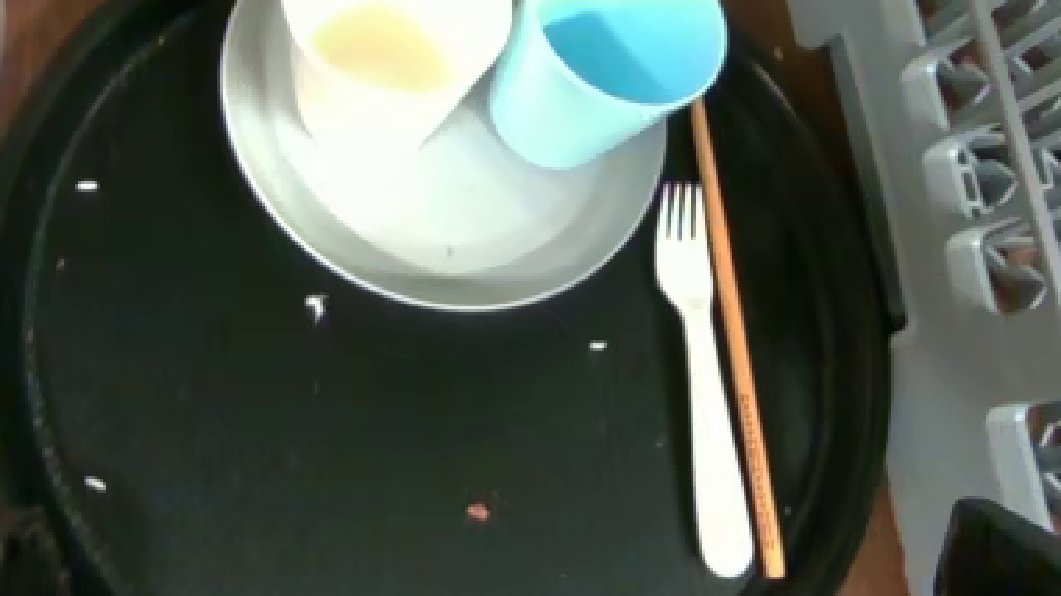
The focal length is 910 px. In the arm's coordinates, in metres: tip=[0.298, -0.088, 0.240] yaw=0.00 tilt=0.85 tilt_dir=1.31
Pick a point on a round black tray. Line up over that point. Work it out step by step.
Round black tray: pixel (313, 483)
Going straight down, the gripper lands at: (307, 563)
Offset right in the picture: about 0.000 m
Offset up in the picture: about 0.028 m
Picture right, in the arm's axes = (cos(yaw), sin(yaw)) = (cos(0.00), sin(0.00)) = (1.000, 0.000)
Picture up, in the arm's axes = (-sin(yaw), cos(yaw)) = (0.000, 1.000)
Move = offset right * picture right + offset up * picture up = 0.000 * (1.000, 0.000) + 0.028 * (0.000, 1.000) = (0.000, 0.028) m
Target = tip + move = (0.298, -0.088) + (0.000, 0.028) = (0.298, -0.060) m
Length of the move = sqrt(0.000^2 + 0.028^2) = 0.028 m
Lined up before moving (within 0.02 m)? 0.028 >= 0.02, so no
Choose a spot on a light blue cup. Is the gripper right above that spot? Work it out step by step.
Light blue cup: pixel (597, 45)
Going straight down, the gripper lands at: (307, 563)
Offset right in the picture: about 0.098 m
Offset up in the picture: about 0.202 m
Picture right, in the arm's axes = (cos(yaw), sin(yaw)) = (cos(0.00), sin(0.00)) = (1.000, 0.000)
Picture up, in the arm's axes = (-sin(yaw), cos(yaw)) = (0.000, 1.000)
Move = offset right * picture right + offset up * picture up = 0.098 * (1.000, 0.000) + 0.202 * (0.000, 1.000) = (0.098, 0.202) m
Target = tip + move = (0.298, -0.088) + (0.098, 0.202) = (0.396, 0.114) m
Length of the move = sqrt(0.098^2 + 0.202^2) = 0.225 m
Lined up (within 0.02 m)? 0.225 >= 0.02, so no
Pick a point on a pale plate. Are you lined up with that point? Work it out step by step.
Pale plate: pixel (449, 218)
Going straight down, the gripper lands at: (307, 563)
Offset right in the picture: about 0.047 m
Offset up in the picture: about 0.134 m
Picture right, in the arm's axes = (cos(yaw), sin(yaw)) = (cos(0.00), sin(0.00)) = (1.000, 0.000)
Picture up, in the arm's axes = (-sin(yaw), cos(yaw)) = (0.000, 1.000)
Move = offset right * picture right + offset up * picture up = 0.047 * (1.000, 0.000) + 0.134 * (0.000, 1.000) = (0.047, 0.134) m
Target = tip + move = (0.298, -0.088) + (0.047, 0.134) = (0.345, 0.046) m
Length of the move = sqrt(0.047^2 + 0.134^2) = 0.142 m
Lined up (within 0.02 m)? 0.142 >= 0.02, so no
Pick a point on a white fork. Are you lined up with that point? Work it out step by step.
White fork: pixel (711, 399)
Going straight down, the gripper lands at: (307, 563)
Offset right in the picture: about 0.159 m
Offset up in the picture: about 0.066 m
Picture right, in the arm's axes = (cos(yaw), sin(yaw)) = (cos(0.00), sin(0.00)) = (1.000, 0.000)
Picture up, in the arm's axes = (-sin(yaw), cos(yaw)) = (0.000, 1.000)
Move = offset right * picture right + offset up * picture up = 0.159 * (1.000, 0.000) + 0.066 * (0.000, 1.000) = (0.159, 0.066) m
Target = tip + move = (0.298, -0.088) + (0.159, 0.066) = (0.457, -0.022) m
Length of the move = sqrt(0.159^2 + 0.066^2) = 0.172 m
Lined up (within 0.02 m)? 0.172 >= 0.02, so no
